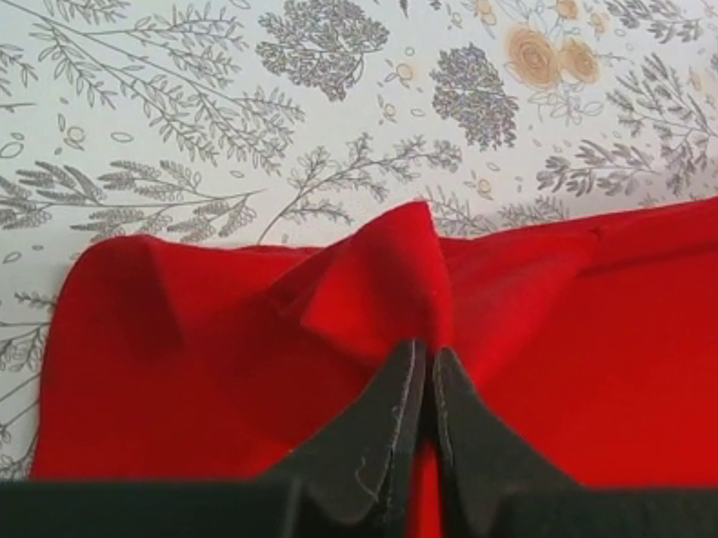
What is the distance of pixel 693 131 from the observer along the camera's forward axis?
0.480m

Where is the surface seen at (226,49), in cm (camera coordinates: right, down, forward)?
(-5.8, -9.7, 32.3)

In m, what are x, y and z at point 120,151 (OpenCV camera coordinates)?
(-0.093, -0.046, 0.290)

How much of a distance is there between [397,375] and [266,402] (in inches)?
5.82

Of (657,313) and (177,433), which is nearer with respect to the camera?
(177,433)

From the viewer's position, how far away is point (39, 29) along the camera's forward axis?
0.942 ft

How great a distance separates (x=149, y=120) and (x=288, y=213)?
67 mm

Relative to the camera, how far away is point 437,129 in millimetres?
369

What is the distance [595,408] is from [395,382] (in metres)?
0.282

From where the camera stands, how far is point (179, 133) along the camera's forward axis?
0.303m

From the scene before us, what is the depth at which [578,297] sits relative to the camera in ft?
1.245

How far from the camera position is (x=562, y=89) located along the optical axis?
0.424 m

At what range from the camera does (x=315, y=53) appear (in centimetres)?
34.5

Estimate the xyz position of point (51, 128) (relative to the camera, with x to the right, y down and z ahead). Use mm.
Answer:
(-115, -53, 280)

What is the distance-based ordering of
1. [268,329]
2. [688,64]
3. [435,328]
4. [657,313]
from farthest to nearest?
[688,64], [657,313], [268,329], [435,328]

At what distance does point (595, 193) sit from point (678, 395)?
128 millimetres

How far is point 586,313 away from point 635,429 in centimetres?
6.9

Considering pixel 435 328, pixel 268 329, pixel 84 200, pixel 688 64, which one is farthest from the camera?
pixel 688 64

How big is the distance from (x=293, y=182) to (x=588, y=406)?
190 mm

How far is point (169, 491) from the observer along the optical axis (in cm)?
3.5

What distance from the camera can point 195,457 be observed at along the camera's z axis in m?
0.259

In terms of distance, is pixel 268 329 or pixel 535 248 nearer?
pixel 268 329

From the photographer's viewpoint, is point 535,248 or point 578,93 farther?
point 578,93
